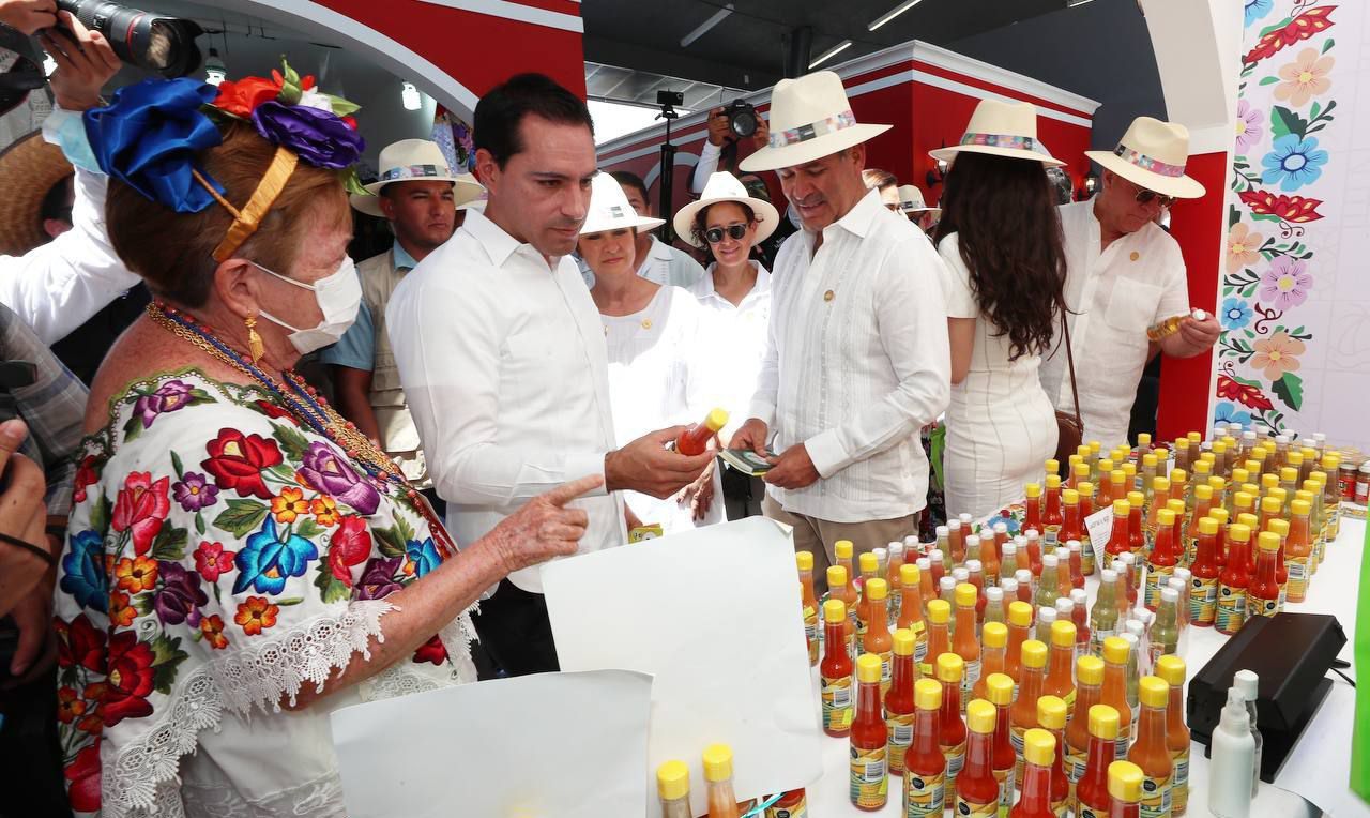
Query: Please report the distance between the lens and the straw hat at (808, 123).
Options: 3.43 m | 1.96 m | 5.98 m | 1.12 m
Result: 1.96 m
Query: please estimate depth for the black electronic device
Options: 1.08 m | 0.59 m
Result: 1.08 m
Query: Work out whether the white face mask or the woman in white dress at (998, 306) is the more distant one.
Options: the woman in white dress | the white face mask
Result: the woman in white dress
